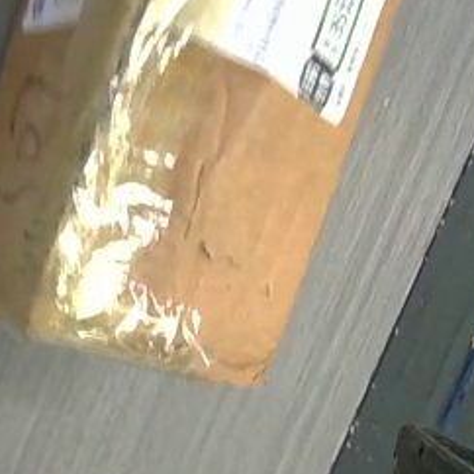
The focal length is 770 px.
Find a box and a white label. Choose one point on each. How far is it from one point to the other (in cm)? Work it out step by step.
Box: at (210, 14), depth ~ 16.9 cm
White label: at (300, 10), depth ~ 18.0 cm
Gap in the image plane ~ 2.2 cm
Depth gap = 18.0 - 16.9 = 1.1 cm
Straight-line distance = sqrt(gap in the image plane**2 + depth gap**2) = sqrt(2.2**2 + 1.1**2) = 2.5 cm
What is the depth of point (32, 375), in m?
0.254
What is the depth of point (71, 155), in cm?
16.6
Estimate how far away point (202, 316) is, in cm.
18.8
